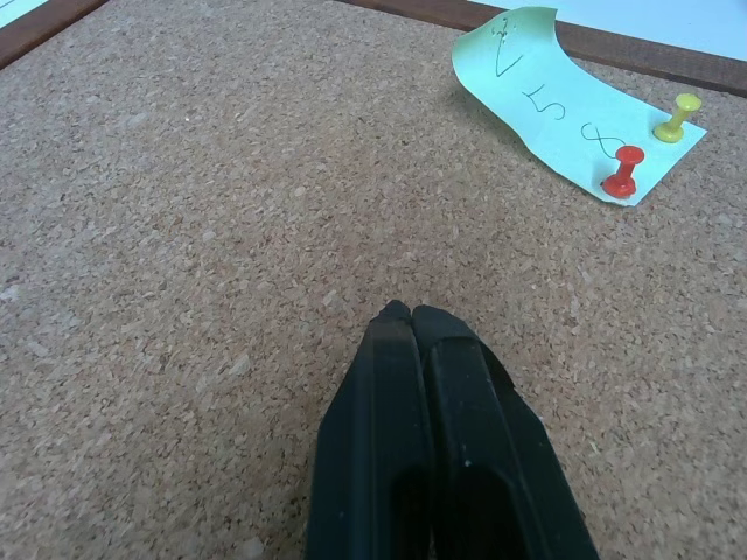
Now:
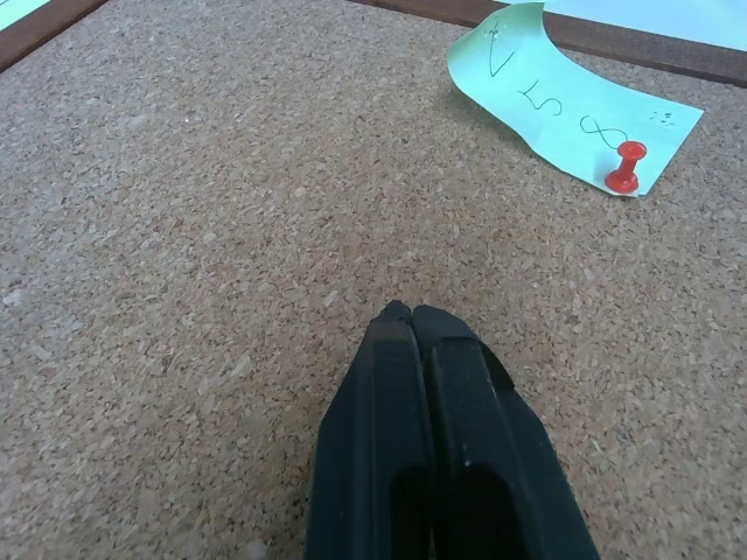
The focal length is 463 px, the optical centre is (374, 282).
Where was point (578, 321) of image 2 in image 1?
[576, 323]
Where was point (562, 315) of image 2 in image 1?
[559, 317]
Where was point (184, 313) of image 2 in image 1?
[183, 310]
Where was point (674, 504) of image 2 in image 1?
[670, 505]
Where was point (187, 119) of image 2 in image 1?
[187, 118]
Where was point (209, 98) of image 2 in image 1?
[210, 98]
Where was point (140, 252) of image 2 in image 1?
[139, 250]
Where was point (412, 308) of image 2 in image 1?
[412, 308]
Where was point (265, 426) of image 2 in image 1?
[263, 424]
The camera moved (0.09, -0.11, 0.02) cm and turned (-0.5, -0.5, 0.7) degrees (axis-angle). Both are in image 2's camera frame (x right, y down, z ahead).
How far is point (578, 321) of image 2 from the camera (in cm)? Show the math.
Match in image 1: (576, 323)
Lens distortion: small
Without the rotation = (576, 323) rotated by (0.5, 0.5, -0.7) degrees = (581, 317)
Disparity in y = 317 − 321 = -4 px, too small to triangulate
Depth ≈ 10.6 cm
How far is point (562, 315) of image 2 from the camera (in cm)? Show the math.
Match in image 1: (559, 317)
Lens distortion: small
Without the rotation = (559, 317) rotated by (0.5, 0.5, -0.7) degrees = (564, 311)
Disparity in y = 311 − 315 = -4 px, too small to triangulate
Depth ≈ 10.7 cm
